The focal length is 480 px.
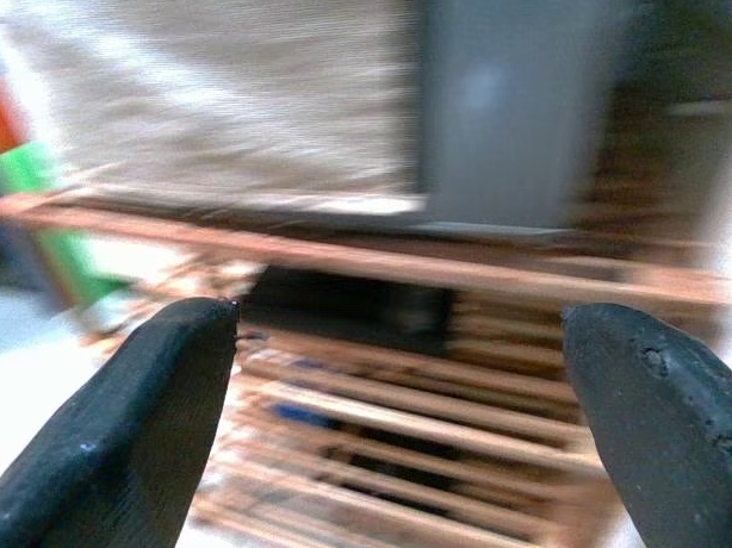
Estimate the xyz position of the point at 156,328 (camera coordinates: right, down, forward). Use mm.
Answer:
(-33, 9, 76)

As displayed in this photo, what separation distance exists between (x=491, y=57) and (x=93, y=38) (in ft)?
0.839

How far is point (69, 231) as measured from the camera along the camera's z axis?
0.431 m

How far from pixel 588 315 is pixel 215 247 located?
1.076 ft

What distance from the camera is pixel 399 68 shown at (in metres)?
0.262

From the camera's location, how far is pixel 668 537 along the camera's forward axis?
70 millimetres

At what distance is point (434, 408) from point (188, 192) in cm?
28.2

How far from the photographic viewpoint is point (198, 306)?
0.087 m

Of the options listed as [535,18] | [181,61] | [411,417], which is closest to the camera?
[535,18]

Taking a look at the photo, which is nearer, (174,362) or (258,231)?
(174,362)

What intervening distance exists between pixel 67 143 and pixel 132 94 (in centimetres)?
9.6

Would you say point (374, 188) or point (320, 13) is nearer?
point (320, 13)

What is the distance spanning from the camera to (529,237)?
1.005ft

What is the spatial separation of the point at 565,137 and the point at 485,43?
0.070 metres

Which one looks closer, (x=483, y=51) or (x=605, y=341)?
(x=605, y=341)

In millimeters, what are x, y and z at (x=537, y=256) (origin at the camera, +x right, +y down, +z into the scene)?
(110, -11, 306)

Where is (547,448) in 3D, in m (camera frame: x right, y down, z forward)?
(0.153, 0.147, 0.402)

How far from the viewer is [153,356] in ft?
0.226

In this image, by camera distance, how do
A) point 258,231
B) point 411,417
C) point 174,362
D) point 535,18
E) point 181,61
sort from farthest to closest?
point 411,417 → point 258,231 → point 181,61 → point 535,18 → point 174,362

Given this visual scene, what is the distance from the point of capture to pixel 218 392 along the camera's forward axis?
3.43 inches

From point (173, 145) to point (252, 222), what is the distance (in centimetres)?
7.6

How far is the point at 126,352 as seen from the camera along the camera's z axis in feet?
0.230

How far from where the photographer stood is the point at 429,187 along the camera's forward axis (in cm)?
30.0
